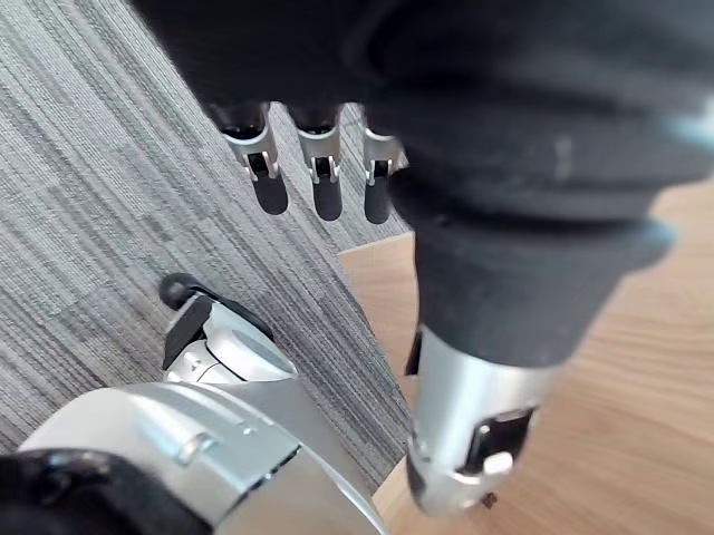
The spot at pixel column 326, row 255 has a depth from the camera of 62.7 cm.
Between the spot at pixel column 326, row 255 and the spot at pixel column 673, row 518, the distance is 53.9 cm.
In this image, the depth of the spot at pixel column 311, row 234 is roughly 61.6 cm.
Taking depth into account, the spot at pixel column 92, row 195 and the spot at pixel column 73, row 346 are 20.7 cm apart.
